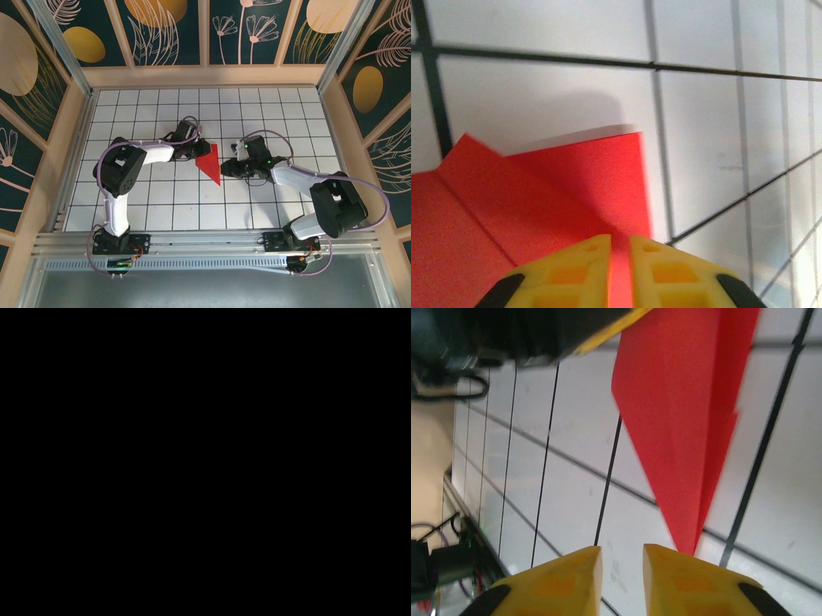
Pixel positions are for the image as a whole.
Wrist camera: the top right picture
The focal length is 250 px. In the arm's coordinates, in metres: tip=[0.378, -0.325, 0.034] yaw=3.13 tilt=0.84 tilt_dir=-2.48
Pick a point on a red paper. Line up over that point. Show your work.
Red paper: pixel (559, 186)
Spot straight below the gripper: (592, 237)
Offset right in the image ≈ -0.015 m
Offset up in the image ≈ 0.023 m
Image right, in the arm's axes = (cos(yaw), sin(yaw)) = (cos(3.13), sin(3.13)) = (-1.000, 0.012)
Image up, in the arm's axes = (-sin(yaw), cos(yaw)) = (-0.012, -1.000)
Move = offset right * image right + offset up * image up = -0.015 * (-1.000, 0.012) + 0.023 * (-0.012, -1.000) = (0.015, -0.023) m
New position = tip + move = (0.378, -0.325) + (0.015, -0.023) = (0.393, -0.348) m
Length of the move = sqrt(0.015^2 + (-0.023)^2) = 0.027 m
Lined up before the move (within 0.02 m)? 0.027 >= 0.02, so no
